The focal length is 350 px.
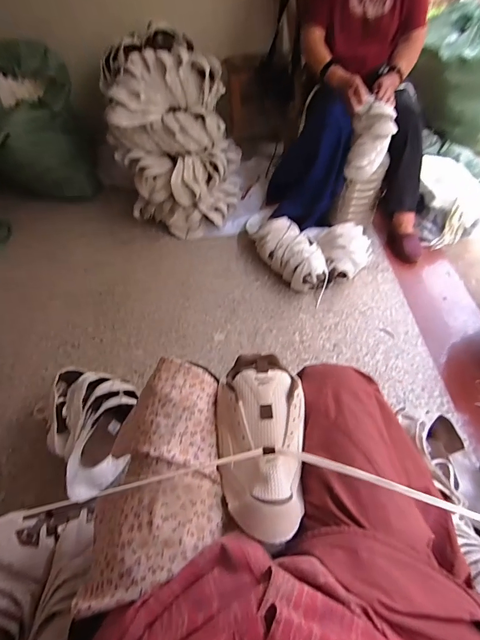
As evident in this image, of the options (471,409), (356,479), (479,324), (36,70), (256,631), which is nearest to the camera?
(256,631)

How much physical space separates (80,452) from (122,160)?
3.563 ft

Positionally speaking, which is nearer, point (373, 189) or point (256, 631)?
point (256, 631)

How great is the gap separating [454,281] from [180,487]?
1.185 m

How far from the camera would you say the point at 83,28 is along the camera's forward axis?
66.21 inches

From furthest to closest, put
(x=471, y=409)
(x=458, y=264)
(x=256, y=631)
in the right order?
(x=458, y=264), (x=471, y=409), (x=256, y=631)

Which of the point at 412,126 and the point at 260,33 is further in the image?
the point at 260,33

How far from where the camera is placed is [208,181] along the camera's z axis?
139.3 cm

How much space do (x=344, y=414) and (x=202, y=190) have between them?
110.4cm

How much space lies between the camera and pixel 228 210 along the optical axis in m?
1.470

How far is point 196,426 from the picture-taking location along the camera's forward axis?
458 millimetres

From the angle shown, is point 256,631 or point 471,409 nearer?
point 256,631

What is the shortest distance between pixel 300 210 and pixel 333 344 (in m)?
0.601

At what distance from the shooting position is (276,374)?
0.477 metres

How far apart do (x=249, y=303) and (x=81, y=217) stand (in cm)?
101.1

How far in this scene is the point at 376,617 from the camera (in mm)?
322

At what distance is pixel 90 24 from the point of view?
1689 millimetres

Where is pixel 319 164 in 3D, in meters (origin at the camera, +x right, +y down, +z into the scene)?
(0.286, -0.559, 1.265)

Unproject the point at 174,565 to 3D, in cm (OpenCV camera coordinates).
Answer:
(-6.9, 25.6, 36.7)

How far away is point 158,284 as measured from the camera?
1272 mm

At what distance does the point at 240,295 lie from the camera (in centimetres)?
122.8

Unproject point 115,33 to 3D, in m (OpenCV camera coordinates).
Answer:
(-0.615, -1.409, 1.735)

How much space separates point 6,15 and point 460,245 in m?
2.156
